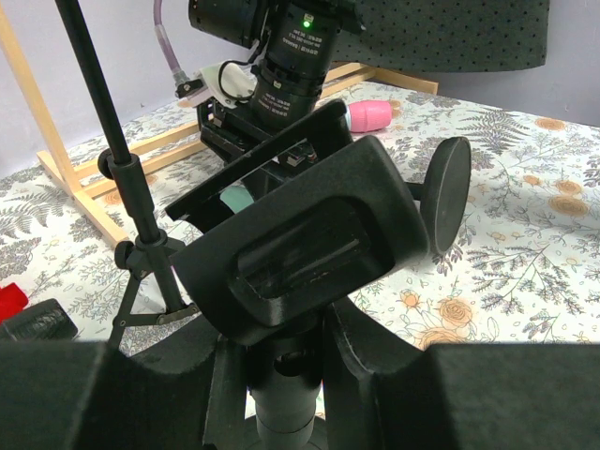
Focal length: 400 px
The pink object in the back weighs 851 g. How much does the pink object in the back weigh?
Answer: The pink object weighs 851 g.
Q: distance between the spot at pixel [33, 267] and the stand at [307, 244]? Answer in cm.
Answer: 43.2 centimetres.
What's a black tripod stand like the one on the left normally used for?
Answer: It's normally used to hold equipment such as a camera, light or microphone steady.
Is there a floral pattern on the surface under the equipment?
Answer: Yes, the surface has a floral pattern.
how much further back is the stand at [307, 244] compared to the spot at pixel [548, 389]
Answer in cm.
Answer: 4.7 centimetres.
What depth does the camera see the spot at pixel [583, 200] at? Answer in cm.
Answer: 46.1 centimetres.
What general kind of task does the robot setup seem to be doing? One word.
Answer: Manipulation
